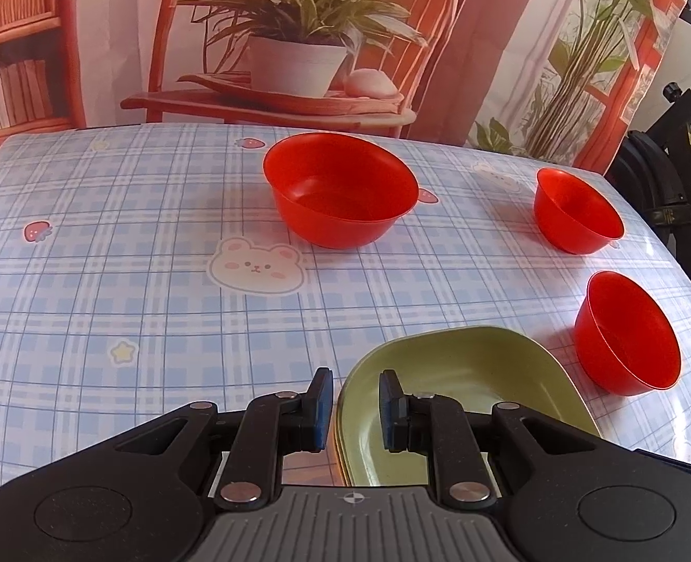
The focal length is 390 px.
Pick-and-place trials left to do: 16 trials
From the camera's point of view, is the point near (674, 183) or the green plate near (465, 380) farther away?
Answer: It would be the point near (674, 183).
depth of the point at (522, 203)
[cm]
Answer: 38.4 centimetres from the camera.
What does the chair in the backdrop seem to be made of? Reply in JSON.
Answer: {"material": "wood"}
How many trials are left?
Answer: There are 16 trials left.
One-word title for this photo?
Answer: Tableware
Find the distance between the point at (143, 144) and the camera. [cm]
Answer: Approximately 31.5 centimetres.
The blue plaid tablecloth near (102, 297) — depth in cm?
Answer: That's 20.5 centimetres.
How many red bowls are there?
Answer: There are three red bowls.
